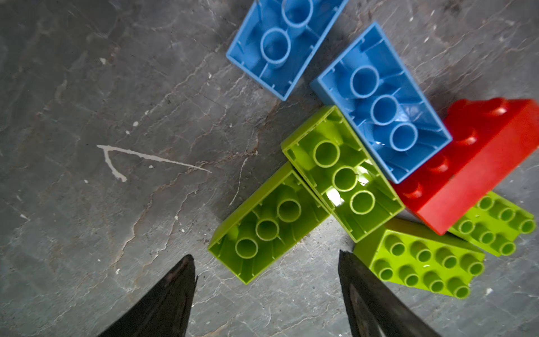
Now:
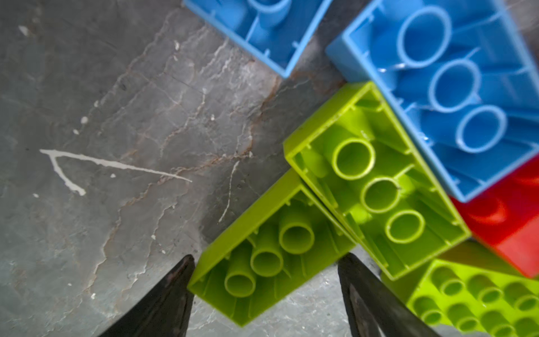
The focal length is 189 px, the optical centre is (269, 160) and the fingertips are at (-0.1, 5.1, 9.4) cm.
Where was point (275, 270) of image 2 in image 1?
[273, 235]
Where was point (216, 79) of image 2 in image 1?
[235, 99]
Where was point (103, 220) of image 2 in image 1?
[137, 202]
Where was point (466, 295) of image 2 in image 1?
[408, 256]
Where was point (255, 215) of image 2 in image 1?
[259, 193]
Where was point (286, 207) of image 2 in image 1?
[282, 185]
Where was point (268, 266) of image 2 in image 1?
[268, 233]
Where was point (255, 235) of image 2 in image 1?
[259, 206]
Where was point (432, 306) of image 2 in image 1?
[386, 265]
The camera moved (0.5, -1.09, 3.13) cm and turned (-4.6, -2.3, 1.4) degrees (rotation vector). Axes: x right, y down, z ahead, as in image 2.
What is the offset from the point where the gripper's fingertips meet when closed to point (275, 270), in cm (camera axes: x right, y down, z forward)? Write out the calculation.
Match in image 1: (273, 235)
Lens distortion: small
Without the rotation = (273, 235) rotated by (4.6, 2.3, -1.4) degrees = (282, 218)
Shift in y = 218 − 270 = -52 px
Pixels from centre = 218 − 160 = 58 px
Depth = (focal length × move down − pixels from centre × move ahead) / shift = (189 × (-1.09) − 58 × 3.13) / (-52) = (-206.01 − 181.54) / (-52) = -387.55 / (-52) = 7.5 cm
Right of the camera ≈ 0.3 cm
Down from the camera ≈ 4.1 cm
From the fingertips = (right, down, depth) − fingertips = (0.3, 4.1, 7.5) − (-0.1, 5.1, 9.4) = (0.4, -1.0, -1.9) cm
Between the fingers? maybe
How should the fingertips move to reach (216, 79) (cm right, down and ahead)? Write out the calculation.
Match in image 1: (235, 99)
Lens distortion: small
Without the rotation = (235, 99) rotated by (4.6, 2.3, -1.4) degrees = (240, 83)
Shift in x = 240 − 216 = 24 px
Pixels from centre = 240 − 269 = -29 px
Depth = (focal length × move right − pixels from centre × move ahead) / shift = (189 × 0.5 − (-29) × 3.13) / 24 = (94.5 − (-90.77)) / 24 = 185.27 / 24 = 7.7 cm
Right of the camera ≈ -2.2 cm
Down from the camera ≈ -3.1 cm
From the fingertips = (right, down, depth) − fingertips = (-2.2, -3.1, 7.7) − (-0.1, 5.1, 9.4) = (-2.1, -8.2, -1.7) cm
Between the fingers? no
